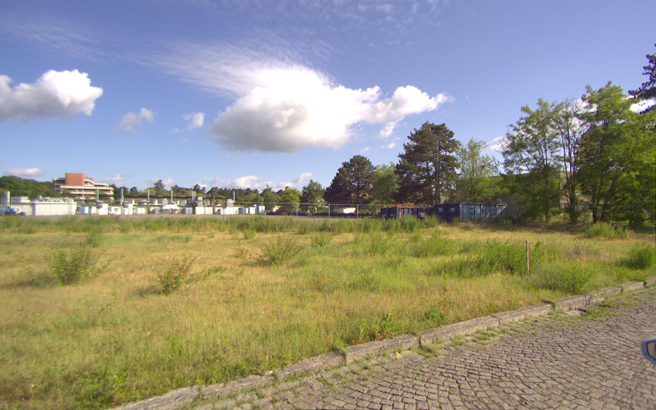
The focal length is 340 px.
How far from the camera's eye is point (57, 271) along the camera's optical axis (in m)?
6.68

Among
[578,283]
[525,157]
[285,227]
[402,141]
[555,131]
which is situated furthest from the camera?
[402,141]

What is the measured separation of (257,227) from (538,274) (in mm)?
15317

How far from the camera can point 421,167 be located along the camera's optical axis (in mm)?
70389

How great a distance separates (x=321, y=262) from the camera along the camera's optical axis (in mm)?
8671

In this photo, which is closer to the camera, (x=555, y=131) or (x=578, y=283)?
(x=578, y=283)

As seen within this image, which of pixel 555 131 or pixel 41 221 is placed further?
pixel 555 131

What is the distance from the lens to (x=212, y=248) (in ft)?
37.7

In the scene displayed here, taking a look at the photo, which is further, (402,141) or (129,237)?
(402,141)

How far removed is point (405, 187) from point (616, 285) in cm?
5952

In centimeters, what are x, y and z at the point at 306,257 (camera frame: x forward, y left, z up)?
(904, 64, -129)

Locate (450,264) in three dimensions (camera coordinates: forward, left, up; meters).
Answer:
(7.13, -2.55, -1.17)

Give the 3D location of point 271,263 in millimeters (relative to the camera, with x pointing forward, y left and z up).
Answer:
(8487, 1497, -1372)

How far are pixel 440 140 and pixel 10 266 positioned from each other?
232ft

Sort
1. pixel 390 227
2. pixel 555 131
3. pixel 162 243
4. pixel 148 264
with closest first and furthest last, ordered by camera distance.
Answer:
pixel 148 264 < pixel 162 243 < pixel 390 227 < pixel 555 131

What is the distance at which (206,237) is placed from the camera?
15.2 metres

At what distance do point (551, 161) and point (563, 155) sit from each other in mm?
7243

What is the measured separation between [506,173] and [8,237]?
106 feet

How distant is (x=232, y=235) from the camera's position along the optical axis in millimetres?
15200

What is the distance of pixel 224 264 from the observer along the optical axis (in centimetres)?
841

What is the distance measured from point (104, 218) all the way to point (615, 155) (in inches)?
1323

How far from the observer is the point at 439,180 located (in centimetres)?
6618

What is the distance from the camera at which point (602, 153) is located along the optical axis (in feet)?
73.5
